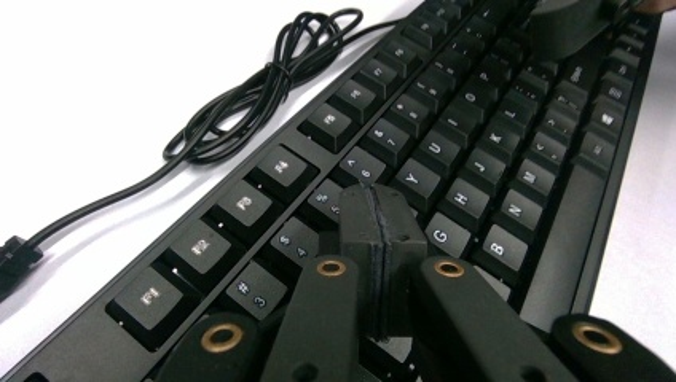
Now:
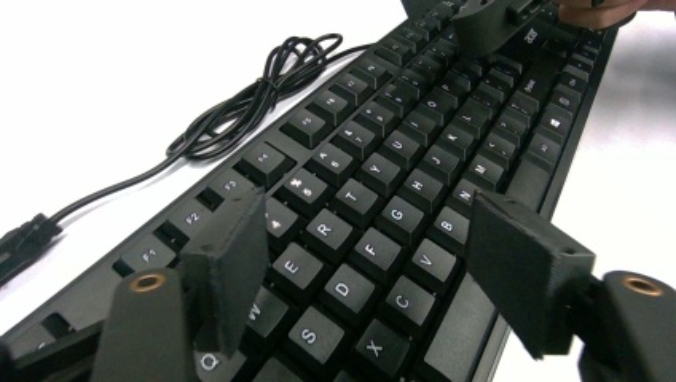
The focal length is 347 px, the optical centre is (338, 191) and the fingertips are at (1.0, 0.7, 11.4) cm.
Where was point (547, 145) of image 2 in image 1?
[600, 147]
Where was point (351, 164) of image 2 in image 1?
[384, 173]
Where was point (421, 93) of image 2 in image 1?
[457, 83]
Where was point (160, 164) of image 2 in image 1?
[158, 171]
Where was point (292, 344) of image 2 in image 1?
out of view
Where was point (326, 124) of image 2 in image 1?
[352, 123]
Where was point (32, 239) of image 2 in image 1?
[5, 270]
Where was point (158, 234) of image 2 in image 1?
[159, 268]
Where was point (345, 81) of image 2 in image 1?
[370, 69]
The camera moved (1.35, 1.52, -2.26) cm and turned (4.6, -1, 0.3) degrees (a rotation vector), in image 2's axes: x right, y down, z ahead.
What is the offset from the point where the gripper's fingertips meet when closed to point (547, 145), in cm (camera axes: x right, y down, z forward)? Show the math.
Match in image 1: (600, 147)
Lens distortion: small
With the camera's turn undone = (600, 147) rotated by (-4.6, 1, -0.3) degrees = (608, 173)
Disparity in x = 608 - 547 = 61 px
Pixels from centre = 608 - 338 = 270 px
Depth = (focal length * move right - pixels from centre * move ahead) / disparity = (347 * 1.35 - 270 * (-2.26)) / 61 = (468.45 - (-610.2)) / 61 = 1078.65 / 61 = 17.7 cm
Right of the camera = (x - centre x) * depth / focal length = (547 - 338) * 17.7 / 347 = 10.7 cm
Down from the camera = (y - centre y) * depth / focal length = (145 - 191) * 17.7 / 347 = -2.3 cm
From the fingertips = (right, down, depth) - fingertips = (10.7, -2.3, 17.7) - (1.0, 0.7, 11.4) = (9.7, -3.0, 6.3) cm
Is that point where the fingertips would close? no
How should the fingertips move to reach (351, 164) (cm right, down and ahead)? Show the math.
Match in image 1: (384, 173)
Lens distortion: small
With the camera's turn undone = (384, 173) rotated by (-4.6, 1, -0.3) degrees = (390, 201)
Disparity in x = 390 - 351 = 39 px
Pixels from centre = 390 - 338 = 52 px
Depth = (focal length * move right - pixels from centre * move ahead) / disparity = (347 * 1.35 - 52 * (-2.26)) / 39 = (468.45 - (-117.52)) / 39 = 585.97 / 39 = 15.0 cm
Right of the camera = (x - centre x) * depth / focal length = (351 - 338) * 15.0 / 347 = 0.6 cm
Down from the camera = (y - centre y) * depth / focal length = (164 - 191) * 15.0 / 347 = -1.2 cm
From the fingertips = (right, down, depth) - fingertips = (0.6, -1.2, 15.0) - (1.0, 0.7, 11.4) = (-0.4, -1.9, 3.6) cm
Is that point where the fingertips would close? no
